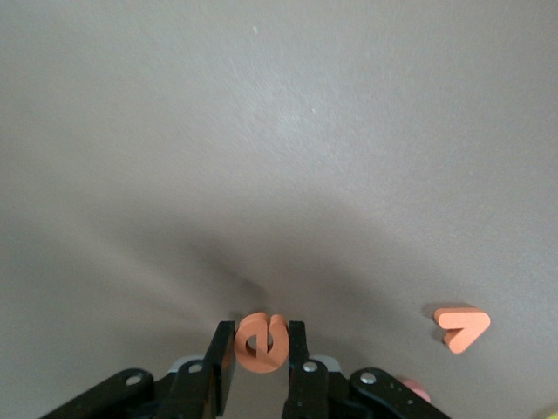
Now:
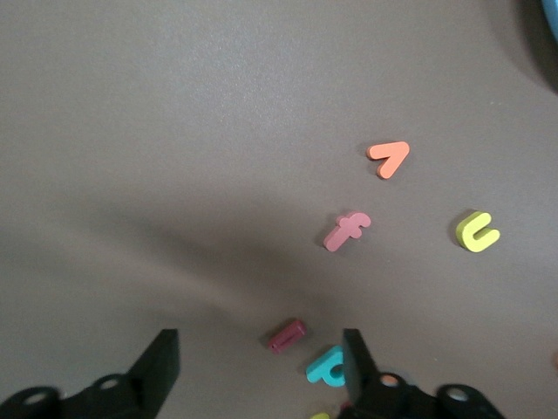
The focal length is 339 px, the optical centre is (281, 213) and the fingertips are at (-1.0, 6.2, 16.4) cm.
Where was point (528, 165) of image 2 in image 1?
out of view
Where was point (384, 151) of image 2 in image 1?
[458, 321]
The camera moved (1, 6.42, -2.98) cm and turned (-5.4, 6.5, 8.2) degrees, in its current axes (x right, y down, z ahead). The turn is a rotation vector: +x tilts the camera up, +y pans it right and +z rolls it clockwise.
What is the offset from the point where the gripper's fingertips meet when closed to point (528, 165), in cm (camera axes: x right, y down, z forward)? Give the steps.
Match in image 1: out of view, so can't triangulate
Estimated depth ≈ 22.8 cm
Right of the camera ≈ 16.8 cm
Down from the camera ≈ -3.3 cm
Offset = (right, down, depth) − fingertips = (16.8, -3.3, 22.8) − (-1.0, 6.2, 16.4) = (17.8, -9.5, 6.4) cm
Is that point where the fingertips would close? no
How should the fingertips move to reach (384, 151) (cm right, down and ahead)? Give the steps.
Match in image 1: (458, 321)
Lens distortion: small
Without the rotation = (458, 321) rotated by (5.4, -6.5, -8.2) degrees = (419, 261)
Disparity in y = 261 − 151 = 110 px
Pixels from centre = 261 − 213 = 48 px
Depth = (focal length × move down − pixels from centre × move ahead) / disparity = (339 × 6.42 − 48 × (-2.98)) / 110 = (2176.38 − (-143.04)) / 110 = 2319.42 / 110 = 21.1 cm
Right of the camera = (x − centre x) × depth / focal length = (384 − 281) × 21.1 / 339 = 6.4 cm
Down from the camera = (y − centre y) × depth / focal length = (151 − 213) × 21.1 / 339 = -3.9 cm
Offset = (right, down, depth) − fingertips = (6.4, -3.9, 21.1) − (-1.0, 6.2, 16.4) = (7.4, -10.1, 4.7) cm
Is that point where the fingertips would close? no
